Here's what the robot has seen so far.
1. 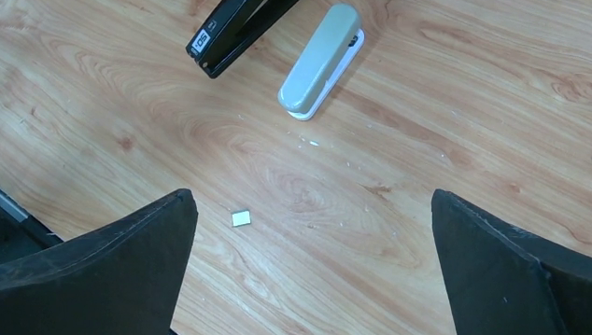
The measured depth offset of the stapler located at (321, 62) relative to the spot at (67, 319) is 0.262 m.
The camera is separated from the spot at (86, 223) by 0.413 m.
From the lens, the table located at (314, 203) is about 0.362 m away.
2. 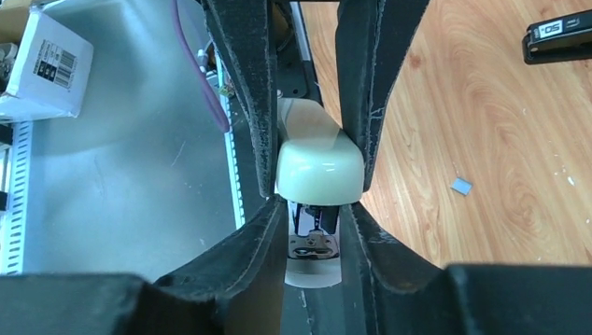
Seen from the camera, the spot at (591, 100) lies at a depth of 0.368 m.
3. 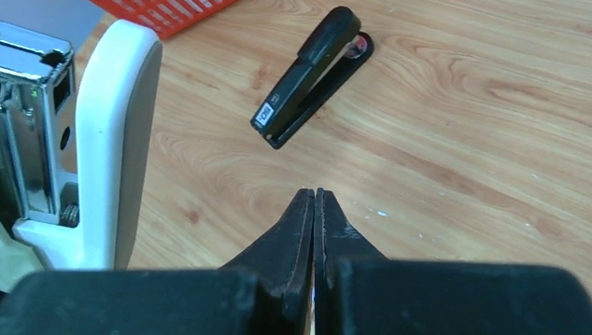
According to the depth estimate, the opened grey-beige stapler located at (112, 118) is 0.079 m from the camera.
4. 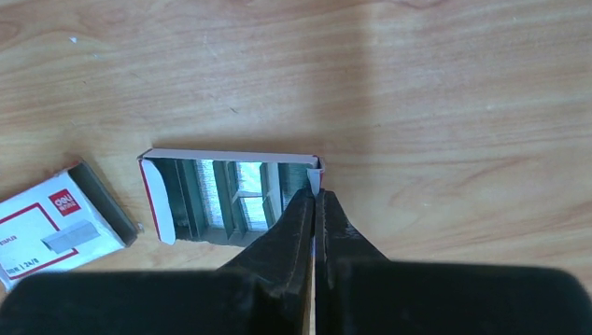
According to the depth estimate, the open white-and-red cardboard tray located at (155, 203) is 0.158 m from the camera.
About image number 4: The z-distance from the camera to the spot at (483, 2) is 0.125 m.
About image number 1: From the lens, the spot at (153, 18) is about 0.446 m away.
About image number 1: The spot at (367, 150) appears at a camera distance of 0.360 m.
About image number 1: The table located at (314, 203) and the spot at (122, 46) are 0.282 m apart.
